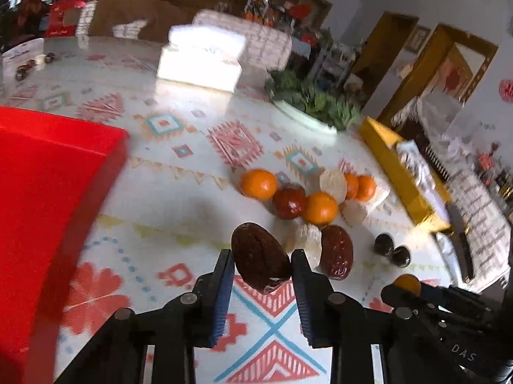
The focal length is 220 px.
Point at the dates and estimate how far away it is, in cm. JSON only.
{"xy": [259, 261], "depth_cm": 11.4}
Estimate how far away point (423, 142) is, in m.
1.30
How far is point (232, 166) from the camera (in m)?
0.23
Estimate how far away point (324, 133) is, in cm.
39.4
